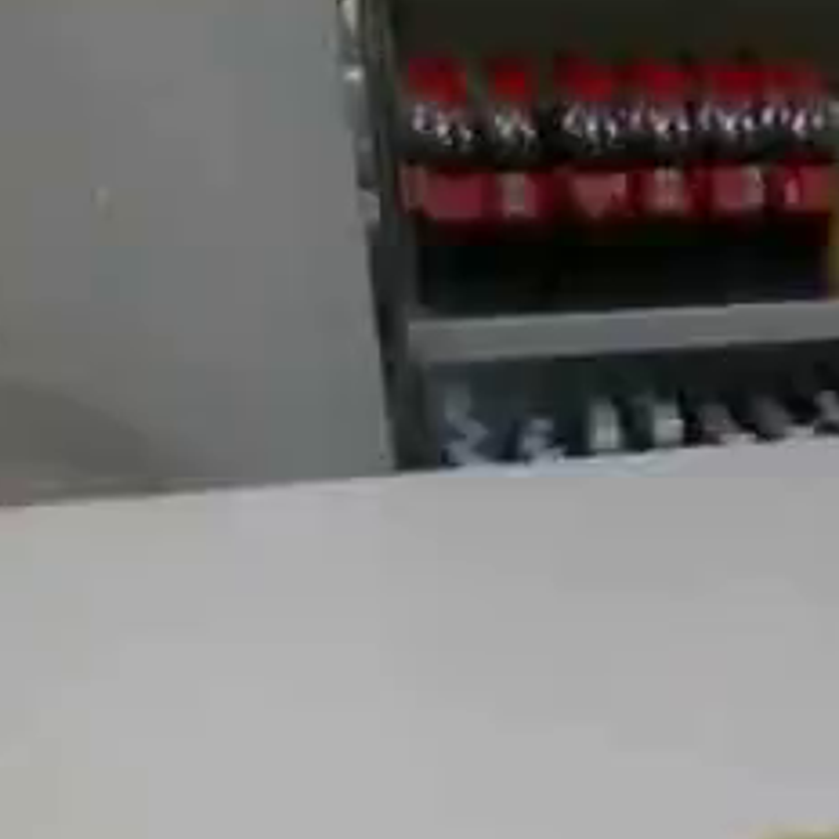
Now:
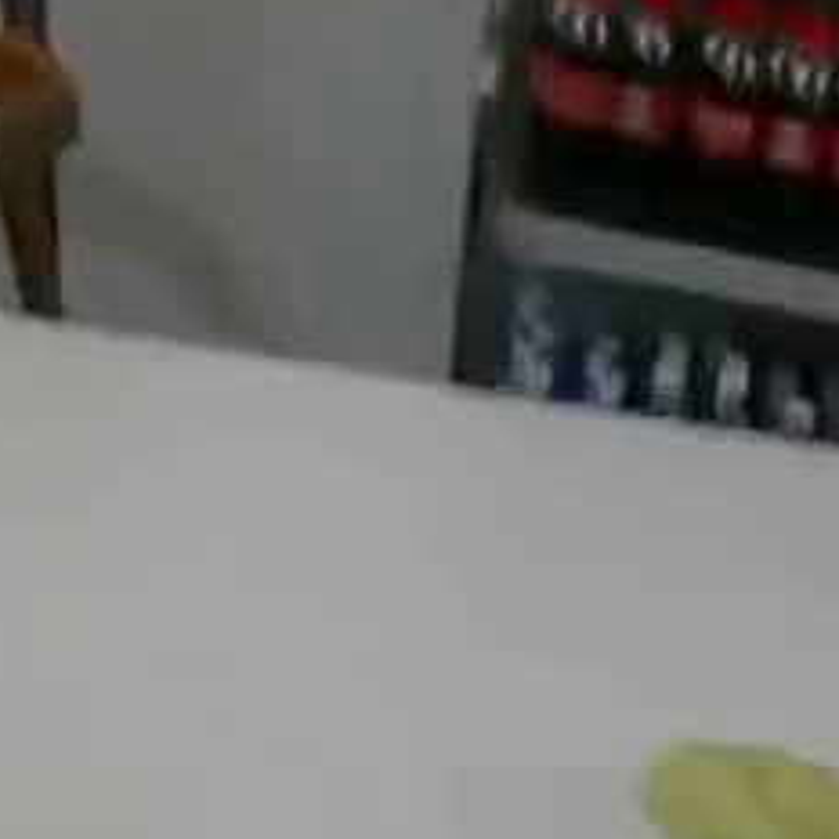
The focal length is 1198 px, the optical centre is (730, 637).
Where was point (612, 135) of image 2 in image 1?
[497, 225]
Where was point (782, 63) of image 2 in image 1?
[642, 118]
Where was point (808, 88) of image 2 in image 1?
[671, 135]
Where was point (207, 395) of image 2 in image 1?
[207, 538]
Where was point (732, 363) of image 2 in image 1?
[661, 410]
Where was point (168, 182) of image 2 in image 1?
[73, 382]
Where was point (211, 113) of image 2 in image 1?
[100, 306]
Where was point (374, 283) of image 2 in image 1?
[296, 428]
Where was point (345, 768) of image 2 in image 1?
[460, 818]
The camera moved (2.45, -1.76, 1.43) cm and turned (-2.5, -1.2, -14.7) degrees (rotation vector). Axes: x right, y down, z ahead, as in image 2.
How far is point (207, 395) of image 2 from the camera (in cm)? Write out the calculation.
Match in image 1: (207, 538)
Lens distortion: small
Without the rotation = (207, 538) rotated by (2.5, 1.2, 14.7) degrees = (282, 360)
Shift in x = 282 - 207 = 75 px
Pixels from centre = 282 - 730 = -448 px
Depth = (focal length × move right - pixels from centre × move ahead) / shift = (1198 × 2.45 - (-448) × 1.43) / 75 = (2935.1 - (-640.64)) / 75 = 3575.74 / 75 = 47.7 cm
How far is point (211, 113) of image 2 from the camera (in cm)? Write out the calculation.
Match in image 1: (100, 306)
Lens distortion: small
Without the rotation = (100, 306) rotated by (2.5, 1.2, 14.7) degrees = (233, 105)
Shift in x = 233 - 211 = 22 px
Pixels from centre = 233 - 730 = -497 px
Depth = (focal length × move right - pixels from centre × move ahead) / shift = (1198 × 2.45 - (-497) × 1.43) / 22 = (2935.1 - (-710.71)) / 22 = 3645.81 / 22 = 165.7 cm
